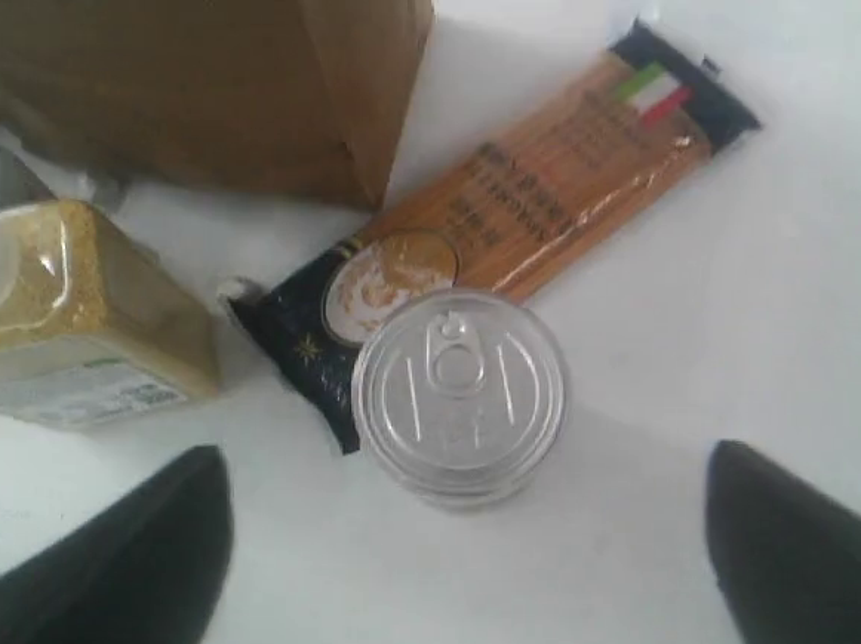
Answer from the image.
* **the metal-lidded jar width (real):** 2.9 inches.
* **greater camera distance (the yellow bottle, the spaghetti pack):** The spaghetti pack.
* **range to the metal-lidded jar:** 10.0 inches.
